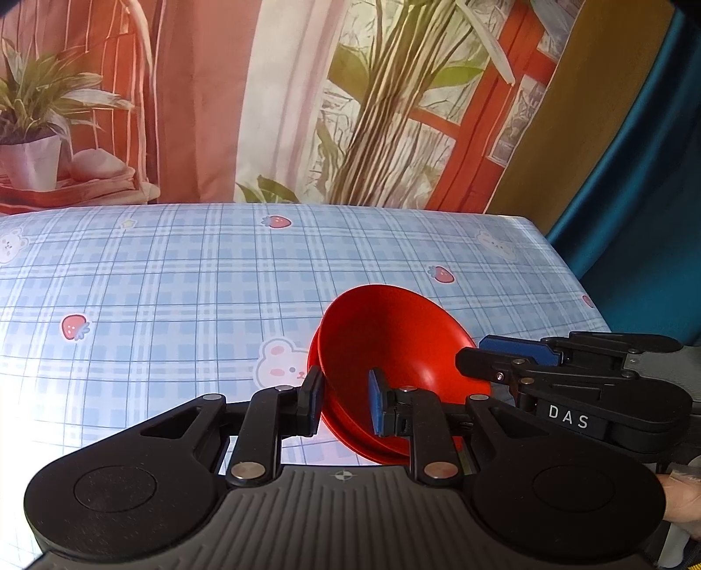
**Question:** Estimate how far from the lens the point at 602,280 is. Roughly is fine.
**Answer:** 43 cm

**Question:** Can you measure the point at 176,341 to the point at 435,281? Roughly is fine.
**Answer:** 24 cm

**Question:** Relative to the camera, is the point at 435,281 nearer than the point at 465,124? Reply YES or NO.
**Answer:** YES

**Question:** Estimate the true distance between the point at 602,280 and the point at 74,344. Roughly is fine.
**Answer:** 69 cm

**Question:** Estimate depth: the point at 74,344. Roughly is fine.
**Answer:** 18 cm

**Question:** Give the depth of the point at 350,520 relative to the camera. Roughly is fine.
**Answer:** 5 cm

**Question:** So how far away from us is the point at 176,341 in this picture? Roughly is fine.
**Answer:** 21 cm

